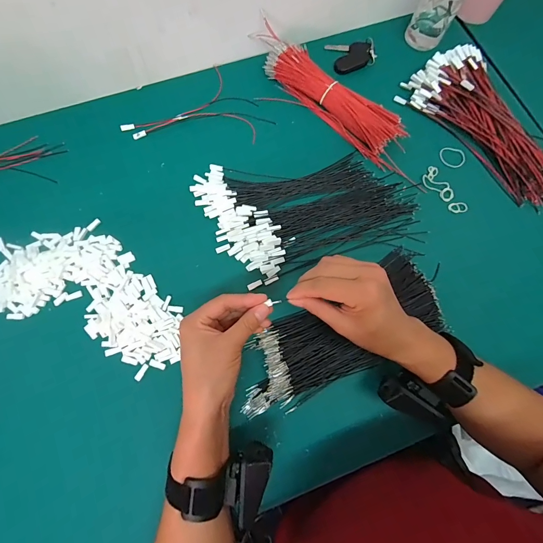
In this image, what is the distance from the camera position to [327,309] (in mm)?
317

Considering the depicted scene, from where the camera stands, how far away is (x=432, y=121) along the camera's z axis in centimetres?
48.8

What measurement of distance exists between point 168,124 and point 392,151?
0.34 metres

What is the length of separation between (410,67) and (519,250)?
32.7 cm

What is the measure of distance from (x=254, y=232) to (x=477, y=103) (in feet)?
1.27

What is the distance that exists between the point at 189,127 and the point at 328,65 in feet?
0.82

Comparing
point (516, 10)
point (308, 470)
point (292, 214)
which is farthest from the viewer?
point (516, 10)

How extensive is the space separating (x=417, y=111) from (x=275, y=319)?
1.283 feet

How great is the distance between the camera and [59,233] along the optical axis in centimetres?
42.0

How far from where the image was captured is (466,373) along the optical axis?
1.105ft

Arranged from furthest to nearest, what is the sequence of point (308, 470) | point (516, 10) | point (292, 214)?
point (516, 10) → point (292, 214) → point (308, 470)

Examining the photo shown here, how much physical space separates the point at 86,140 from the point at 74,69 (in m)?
0.09

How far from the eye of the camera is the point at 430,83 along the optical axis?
46.8cm

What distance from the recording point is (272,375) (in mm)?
389

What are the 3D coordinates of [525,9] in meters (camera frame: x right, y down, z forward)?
(0.627, -0.650, 0.754)

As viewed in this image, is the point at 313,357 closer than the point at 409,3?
Yes

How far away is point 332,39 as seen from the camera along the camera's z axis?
1.679ft

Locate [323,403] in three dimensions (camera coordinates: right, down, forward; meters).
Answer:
(0.061, 0.156, 0.408)

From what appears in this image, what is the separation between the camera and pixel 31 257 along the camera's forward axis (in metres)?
0.41

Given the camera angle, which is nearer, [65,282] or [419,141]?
[65,282]

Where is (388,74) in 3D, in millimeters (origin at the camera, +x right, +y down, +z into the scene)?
(191, -323, 500)

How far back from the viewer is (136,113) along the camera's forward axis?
467 mm

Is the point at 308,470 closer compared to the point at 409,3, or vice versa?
the point at 308,470
